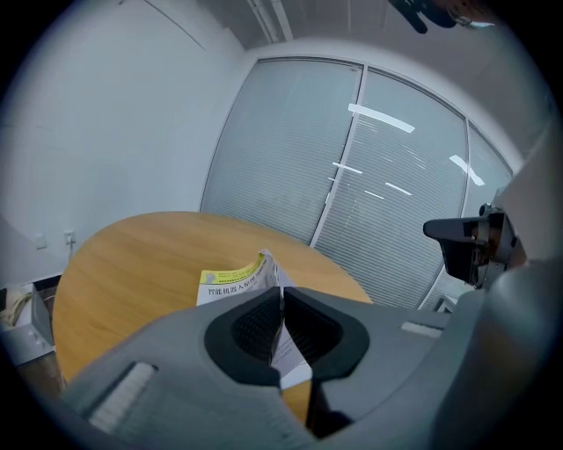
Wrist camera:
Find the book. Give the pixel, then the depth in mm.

(230,280), 289mm

